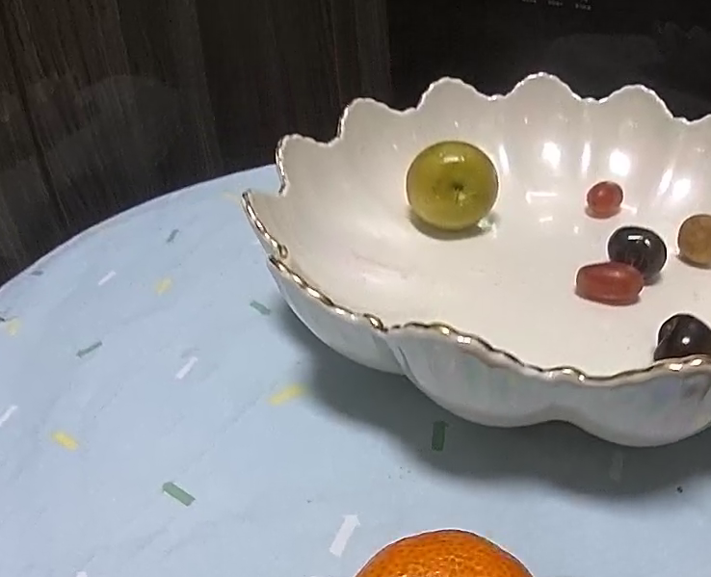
Please determine whether the spot at (83, 515) is closer to the camera than the spot at (410, 255). Return a boolean.
True

Please determine whether the spot at (392, 191) is closer to the camera than the spot at (406, 54). Return a boolean.
True

Please determine whether the spot at (558, 84) is closer to the camera than the spot at (659, 417). Return a boolean.
False

